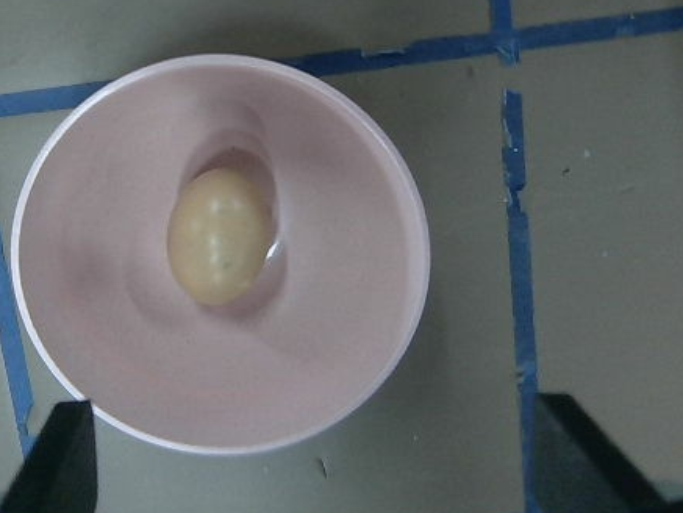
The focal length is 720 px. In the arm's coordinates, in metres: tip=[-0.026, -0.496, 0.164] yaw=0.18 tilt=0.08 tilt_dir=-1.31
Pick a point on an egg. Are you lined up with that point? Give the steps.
Egg: pixel (221, 230)
Spot straight below the gripper: (276, 222)
Error right in the picture ≈ -0.024 m
Error up in the picture ≈ 0.004 m
Picture right, in the arm's axes = (cos(yaw), sin(yaw)) = (cos(0.18), sin(0.18)) = (0.984, 0.179)
Picture up, in the arm's axes = (-sin(yaw), cos(yaw)) = (-0.179, 0.984)
Move = error right * picture right + error up * picture up = -0.024 * (0.984, 0.179) + 0.004 * (-0.179, 0.984) = (-0.024, 0.000) m
New position = tip + move = (-0.026, -0.496) + (-0.024, 0.000) = (-0.050, -0.496) m
Distance to move = sqrt((-0.024)^2 + 0.000^2) = 0.024 m
Lined up (within 0.02 m)? 0.024 >= 0.02, so no
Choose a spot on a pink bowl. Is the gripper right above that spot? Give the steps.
Pink bowl: pixel (252, 374)
Spot straight below the gripper: (276, 222)
Error right in the picture ≈ -0.012 m
Error up in the picture ≈ -0.059 m
Picture right, in the arm's axes = (cos(yaw), sin(yaw)) = (cos(0.18), sin(0.18)) = (0.984, 0.179)
Picture up, in the arm's axes = (-sin(yaw), cos(yaw)) = (-0.179, 0.984)
Move = error right * picture right + error up * picture up = -0.012 * (0.984, 0.179) + (-0.059) * (-0.179, 0.984) = (-0.001, -0.060) m
New position = tip + move = (-0.026, -0.496) + (-0.001, -0.060) = (-0.027, -0.556) m
Distance to move = sqrt((-0.001)^2 + (-0.060)^2) = 0.060 m
Lined up (within 0.02 m)? 0.060 >= 0.02, so no
